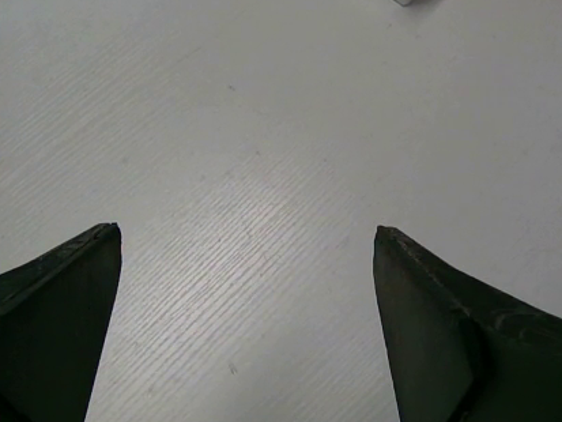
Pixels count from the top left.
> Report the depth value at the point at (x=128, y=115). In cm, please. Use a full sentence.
The depth of the point at (x=128, y=115) is 36.6 centimetres.
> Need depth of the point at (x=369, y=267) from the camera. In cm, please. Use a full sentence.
The camera is separated from the point at (x=369, y=267) by 33.9 centimetres.
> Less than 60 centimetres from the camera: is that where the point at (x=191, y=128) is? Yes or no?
Yes.
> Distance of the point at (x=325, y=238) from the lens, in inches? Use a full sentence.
Looking through the camera, the point at (x=325, y=238) is about 13.5 inches away.
